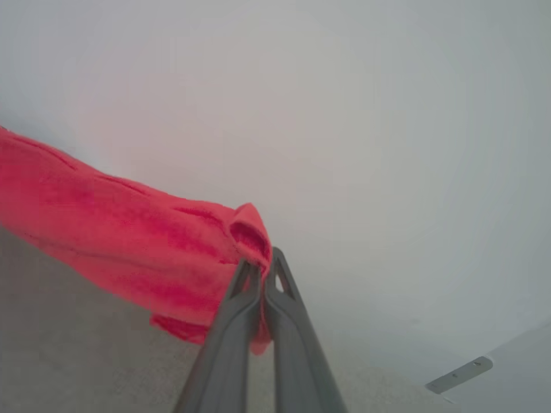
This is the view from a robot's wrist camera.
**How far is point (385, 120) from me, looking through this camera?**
~0.279 m

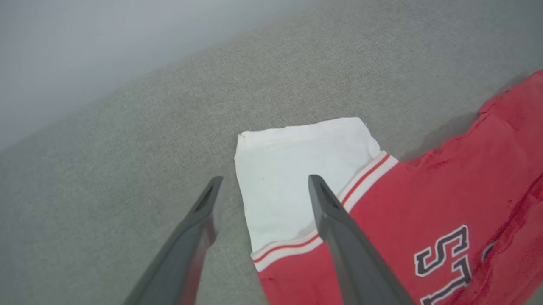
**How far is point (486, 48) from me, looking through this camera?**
~0.265 m

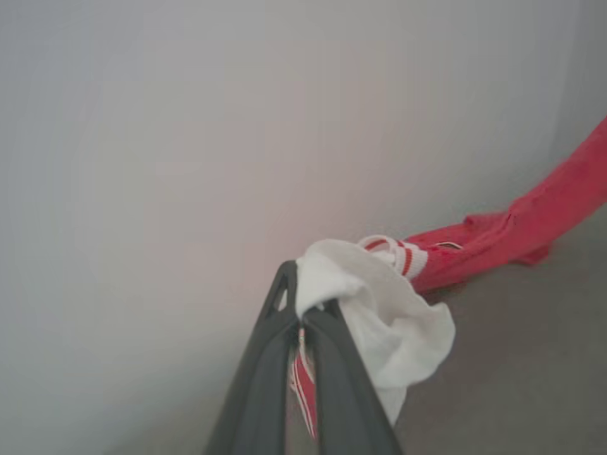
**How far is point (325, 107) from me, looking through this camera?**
~0.316 m

